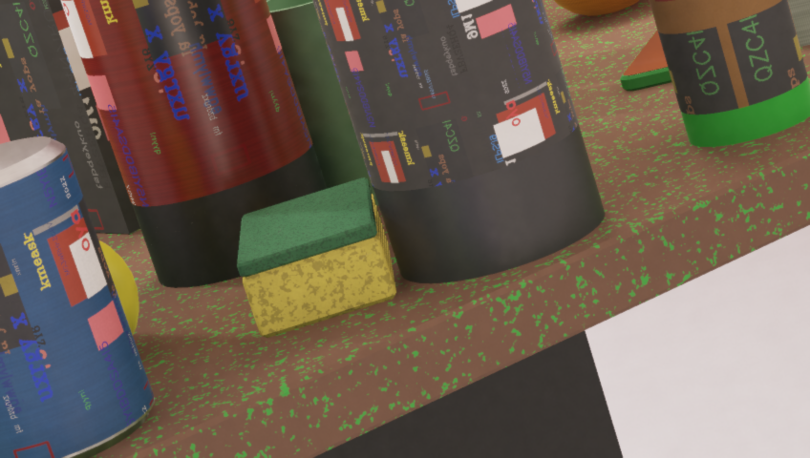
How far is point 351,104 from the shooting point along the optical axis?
89.2cm

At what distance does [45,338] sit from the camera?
79.7 centimetres

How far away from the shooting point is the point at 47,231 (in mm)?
796

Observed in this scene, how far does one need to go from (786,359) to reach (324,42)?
1679mm

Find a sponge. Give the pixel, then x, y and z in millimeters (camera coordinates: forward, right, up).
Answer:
(314, 258), at (885, -36, -12)

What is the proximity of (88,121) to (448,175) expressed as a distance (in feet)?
1.07

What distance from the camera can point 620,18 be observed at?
4.338 feet

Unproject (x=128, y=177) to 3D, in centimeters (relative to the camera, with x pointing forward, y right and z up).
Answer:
(101.4, -12.5, 2.3)

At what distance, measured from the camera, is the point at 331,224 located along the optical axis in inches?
35.44

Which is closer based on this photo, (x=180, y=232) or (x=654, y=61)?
(x=180, y=232)

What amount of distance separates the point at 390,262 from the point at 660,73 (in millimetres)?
250

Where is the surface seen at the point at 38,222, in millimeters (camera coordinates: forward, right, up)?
(794, -130, 2)

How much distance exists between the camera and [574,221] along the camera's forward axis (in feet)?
2.92

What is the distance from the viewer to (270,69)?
1.00 metres

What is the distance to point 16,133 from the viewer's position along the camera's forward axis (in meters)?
1.21

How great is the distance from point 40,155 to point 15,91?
1.328 feet

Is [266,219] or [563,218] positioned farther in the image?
[266,219]

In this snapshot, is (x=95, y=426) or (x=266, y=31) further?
(x=266, y=31)
